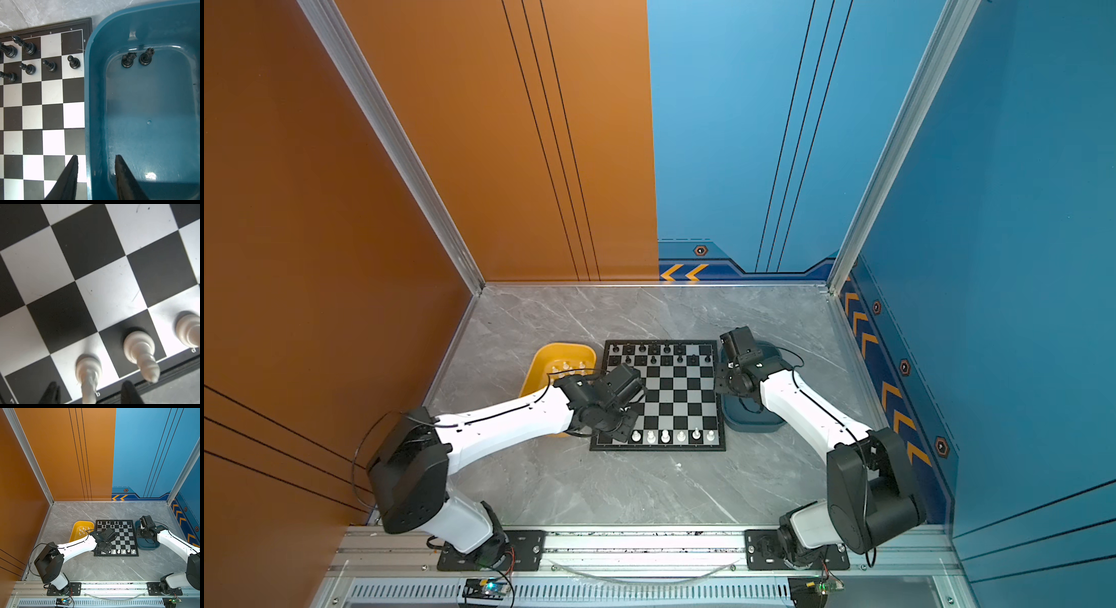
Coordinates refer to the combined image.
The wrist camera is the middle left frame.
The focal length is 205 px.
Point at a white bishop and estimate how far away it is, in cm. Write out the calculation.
Pixel: (139, 350)
Edges: (135, 331), (146, 380)
Size in the image = sqrt((146 - 135)**2 + (380 - 331)**2) = 50 px
Real size ~ 3.0 cm
Depth = focal length * real size / size in the image = 205 * 3.0 / 50 = 12.3 cm
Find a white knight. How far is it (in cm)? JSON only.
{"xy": [88, 372], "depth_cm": 12.4}
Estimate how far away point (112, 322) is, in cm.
13.5
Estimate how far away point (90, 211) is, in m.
0.126
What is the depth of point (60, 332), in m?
0.136
